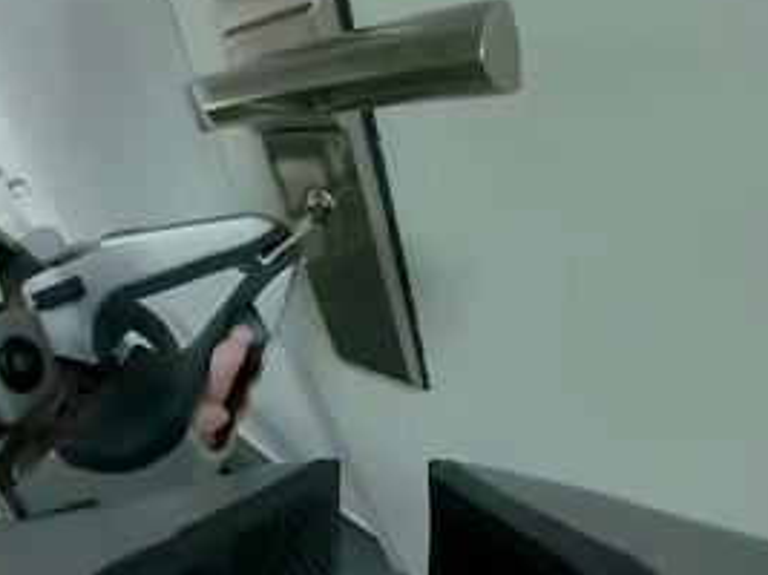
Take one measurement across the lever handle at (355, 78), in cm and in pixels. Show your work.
Real size: about 2.0 cm
Opposite edges: (349, 31), (359, 108)
Size in pixels = sqrt((359 - 349)^2 + (108 - 31)^2) = 78 px
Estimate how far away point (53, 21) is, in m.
0.59
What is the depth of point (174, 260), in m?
0.17
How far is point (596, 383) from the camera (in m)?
0.20
